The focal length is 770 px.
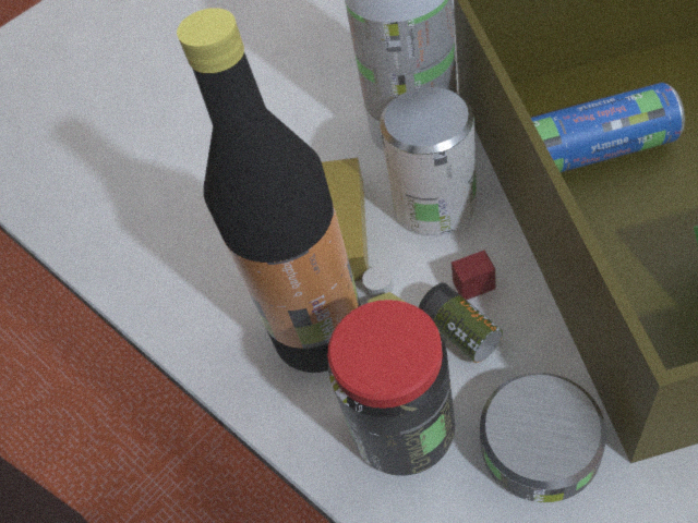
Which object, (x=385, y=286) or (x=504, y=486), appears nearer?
(x=504, y=486)

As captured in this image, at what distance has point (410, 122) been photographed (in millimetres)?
599

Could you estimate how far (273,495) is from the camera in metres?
1.540

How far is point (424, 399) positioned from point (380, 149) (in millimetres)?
335

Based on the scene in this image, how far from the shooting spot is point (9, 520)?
3.118 feet

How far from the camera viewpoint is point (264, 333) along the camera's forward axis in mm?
637

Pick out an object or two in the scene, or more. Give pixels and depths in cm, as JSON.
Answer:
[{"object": "block", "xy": [473, 275], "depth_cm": 60.3}, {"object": "cap", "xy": [377, 281], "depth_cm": 63.2}, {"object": "can", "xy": [431, 159], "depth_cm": 58.7}]

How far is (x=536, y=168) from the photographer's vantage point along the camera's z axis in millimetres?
561

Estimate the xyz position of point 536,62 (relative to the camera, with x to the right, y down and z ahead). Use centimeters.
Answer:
(18.3, -19.5, 74.4)

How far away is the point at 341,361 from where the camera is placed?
1.534 ft

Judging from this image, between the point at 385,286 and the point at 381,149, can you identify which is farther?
the point at 381,149

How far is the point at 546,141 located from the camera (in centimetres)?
64.4

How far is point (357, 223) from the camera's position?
0.647 meters

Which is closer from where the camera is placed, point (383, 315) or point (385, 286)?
point (383, 315)

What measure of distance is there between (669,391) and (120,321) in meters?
0.445

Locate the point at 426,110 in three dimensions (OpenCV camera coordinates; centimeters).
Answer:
(6.1, -11.9, 60.4)

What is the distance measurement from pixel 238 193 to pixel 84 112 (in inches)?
18.17

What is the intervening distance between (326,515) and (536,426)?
0.162 metres
